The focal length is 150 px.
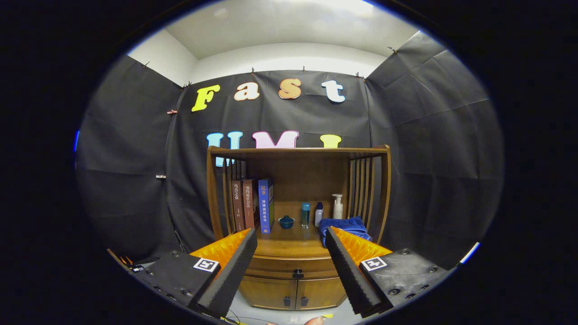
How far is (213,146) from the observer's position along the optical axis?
1.356 feet

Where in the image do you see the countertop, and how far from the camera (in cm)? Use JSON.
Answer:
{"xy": [289, 247], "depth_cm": 46.4}

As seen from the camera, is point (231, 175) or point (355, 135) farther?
point (355, 135)

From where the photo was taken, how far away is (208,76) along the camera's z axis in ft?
3.56

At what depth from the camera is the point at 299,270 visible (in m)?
0.38

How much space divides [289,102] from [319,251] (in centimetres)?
112.5

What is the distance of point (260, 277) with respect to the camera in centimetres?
38.1

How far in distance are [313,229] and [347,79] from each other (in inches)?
56.36

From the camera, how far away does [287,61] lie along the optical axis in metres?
1.10

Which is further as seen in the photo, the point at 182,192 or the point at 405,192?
the point at 182,192

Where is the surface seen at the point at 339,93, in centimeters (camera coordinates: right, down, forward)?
(39.9, -73.3, 106.9)

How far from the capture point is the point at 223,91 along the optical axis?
1.06m

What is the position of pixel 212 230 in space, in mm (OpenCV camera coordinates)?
(-690, 613, 1024)

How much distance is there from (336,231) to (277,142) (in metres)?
0.97

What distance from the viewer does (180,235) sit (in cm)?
98.9

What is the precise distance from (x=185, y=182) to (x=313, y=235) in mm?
1114

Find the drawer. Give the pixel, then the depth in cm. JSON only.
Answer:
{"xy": [296, 267], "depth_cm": 37.6}

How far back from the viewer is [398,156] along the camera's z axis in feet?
2.79

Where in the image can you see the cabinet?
(293,288)

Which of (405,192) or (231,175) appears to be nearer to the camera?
(231,175)
